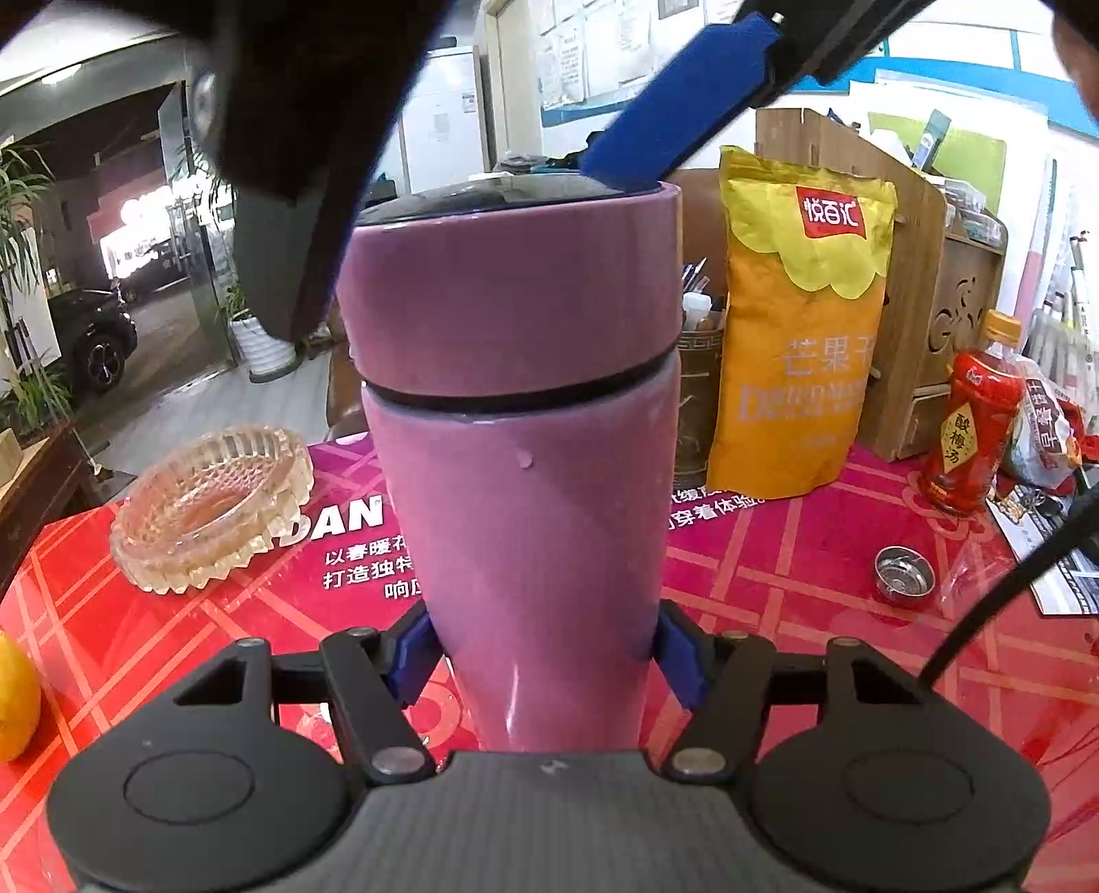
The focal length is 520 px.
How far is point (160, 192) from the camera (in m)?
2.180
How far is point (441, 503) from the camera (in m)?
0.083
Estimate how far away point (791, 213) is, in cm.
24.9
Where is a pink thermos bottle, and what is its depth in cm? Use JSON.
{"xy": [513, 314], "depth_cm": 6.3}
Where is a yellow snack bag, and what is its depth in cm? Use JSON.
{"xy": [810, 233], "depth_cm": 25.5}
